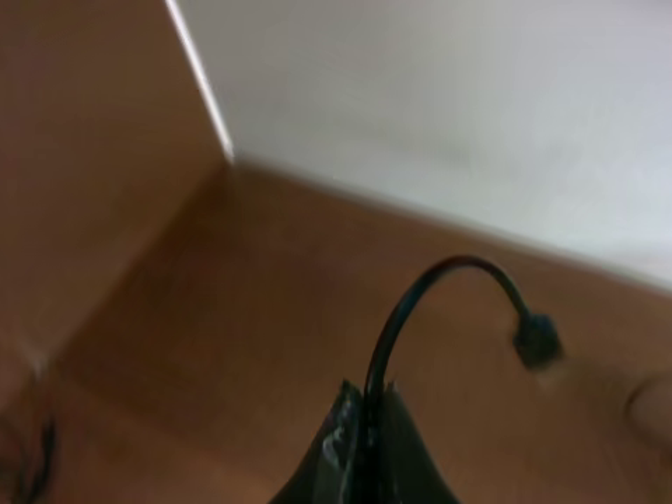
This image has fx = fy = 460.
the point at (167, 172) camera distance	70.7 cm.
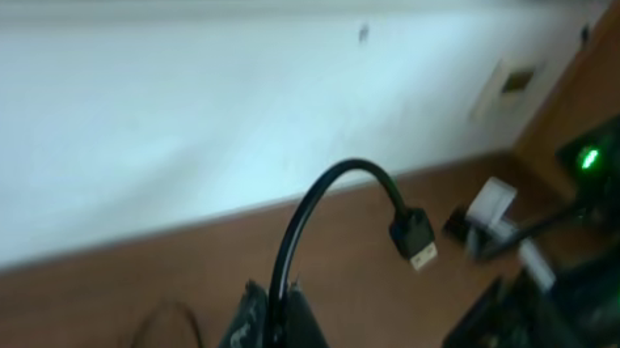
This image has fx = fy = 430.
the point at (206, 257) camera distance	66.9 cm.
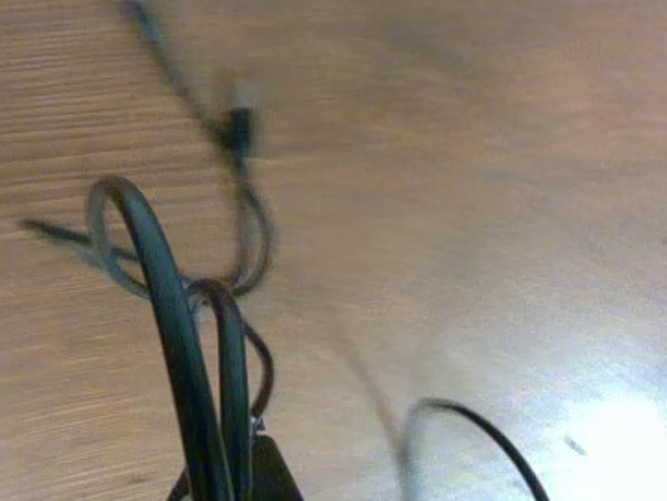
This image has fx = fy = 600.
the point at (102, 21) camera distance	25.6 cm.
